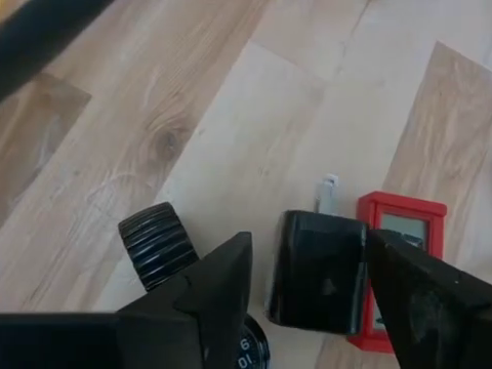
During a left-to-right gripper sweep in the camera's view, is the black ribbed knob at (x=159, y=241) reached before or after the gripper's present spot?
before
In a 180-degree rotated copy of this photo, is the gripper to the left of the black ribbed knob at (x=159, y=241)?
yes
